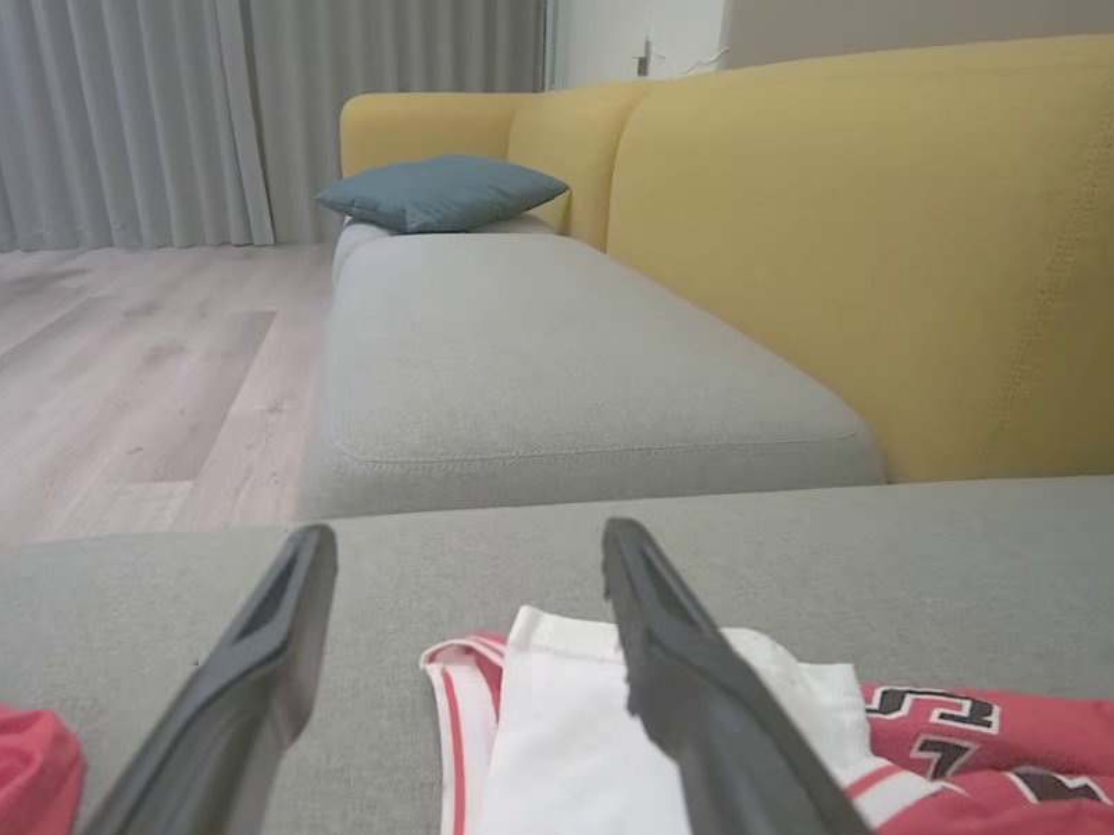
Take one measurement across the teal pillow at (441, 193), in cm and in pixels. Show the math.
Real size ≈ 65.2 cm
Endpoints: (317, 198), (567, 189)
Apparent size = √((567 − 317)² + (198 − 189)²) = 250 px
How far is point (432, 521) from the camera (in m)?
0.443
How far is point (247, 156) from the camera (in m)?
3.334
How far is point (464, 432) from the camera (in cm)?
60.9
